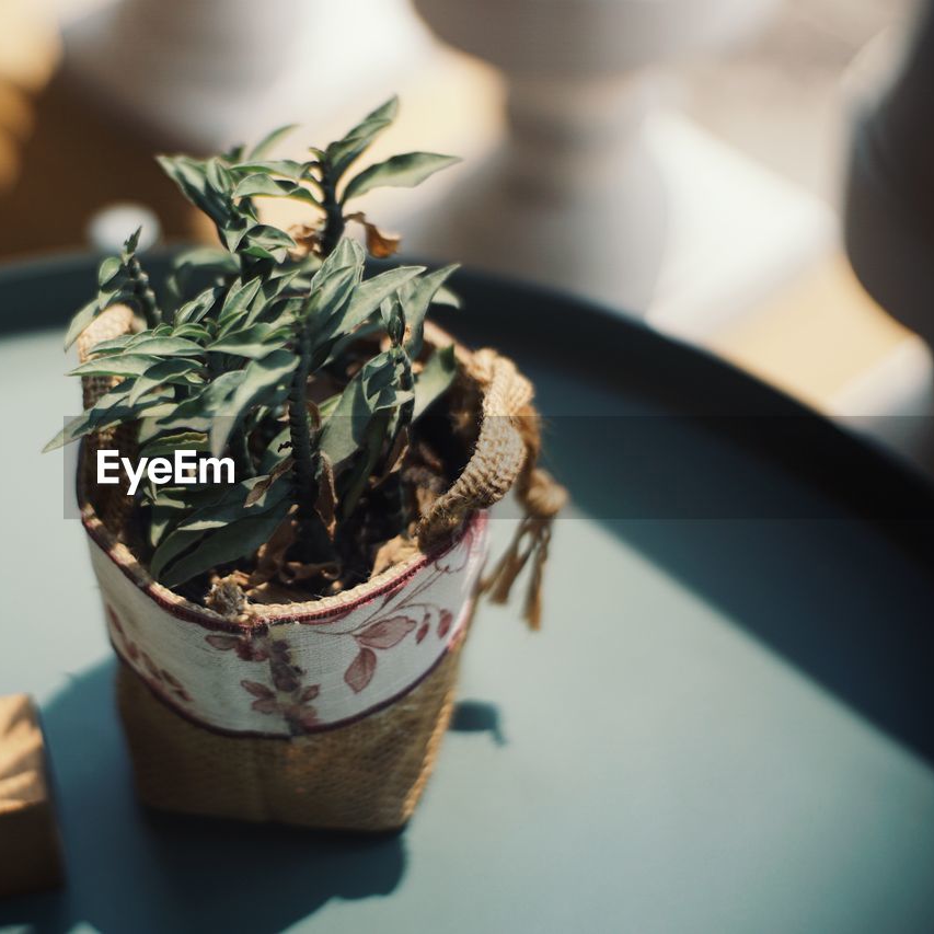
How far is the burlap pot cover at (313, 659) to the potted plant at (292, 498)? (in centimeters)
4.9 centimeters
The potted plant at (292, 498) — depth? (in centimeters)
60.8 centimeters
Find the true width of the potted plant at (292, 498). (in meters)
0.142 meters
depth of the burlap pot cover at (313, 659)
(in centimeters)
59.0 centimeters
